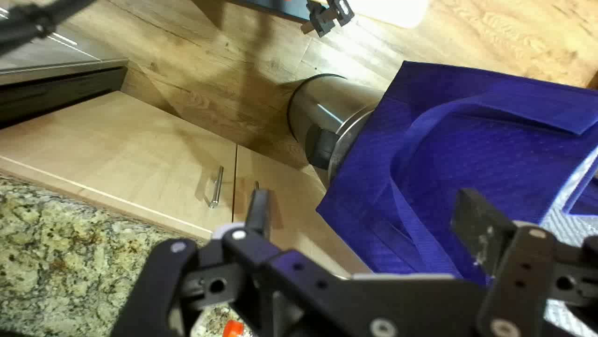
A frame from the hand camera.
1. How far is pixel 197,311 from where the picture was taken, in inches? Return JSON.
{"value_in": 4.5}
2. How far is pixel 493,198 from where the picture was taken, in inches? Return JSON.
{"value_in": 14.5}
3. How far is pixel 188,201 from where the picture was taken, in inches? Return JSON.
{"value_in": 25.2}
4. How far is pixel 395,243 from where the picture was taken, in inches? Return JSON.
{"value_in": 18.7}
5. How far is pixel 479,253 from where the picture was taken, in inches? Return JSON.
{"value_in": 5.5}
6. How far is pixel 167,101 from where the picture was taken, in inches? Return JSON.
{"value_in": 47.1}
